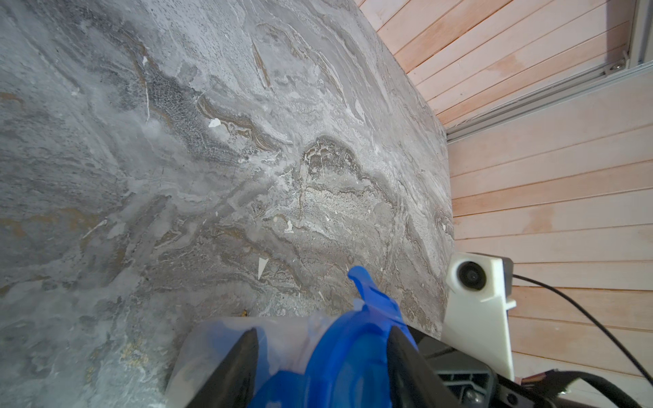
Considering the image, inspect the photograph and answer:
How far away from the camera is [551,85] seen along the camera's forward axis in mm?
572

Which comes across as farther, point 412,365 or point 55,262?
point 55,262

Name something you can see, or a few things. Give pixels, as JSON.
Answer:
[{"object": "lid", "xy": [353, 356]}]

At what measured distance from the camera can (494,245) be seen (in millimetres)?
601

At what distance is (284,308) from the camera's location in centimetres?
22.4

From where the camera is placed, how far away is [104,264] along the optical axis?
144 mm

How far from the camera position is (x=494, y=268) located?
0.16 m

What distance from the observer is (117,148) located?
0.16 meters

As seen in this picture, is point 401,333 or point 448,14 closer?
point 401,333

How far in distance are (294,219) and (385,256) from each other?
17.8 centimetres

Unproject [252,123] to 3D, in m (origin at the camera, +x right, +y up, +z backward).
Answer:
(-0.069, 0.081, -0.233)

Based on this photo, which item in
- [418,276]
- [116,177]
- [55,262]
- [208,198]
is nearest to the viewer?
[55,262]

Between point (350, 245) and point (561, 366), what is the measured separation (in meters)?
0.55

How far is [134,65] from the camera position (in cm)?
17.2

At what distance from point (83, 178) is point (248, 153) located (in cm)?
11.7

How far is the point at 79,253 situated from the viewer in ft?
0.45

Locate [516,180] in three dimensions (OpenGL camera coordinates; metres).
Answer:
(0.518, 0.071, -0.602)

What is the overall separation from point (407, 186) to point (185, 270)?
39.3 cm
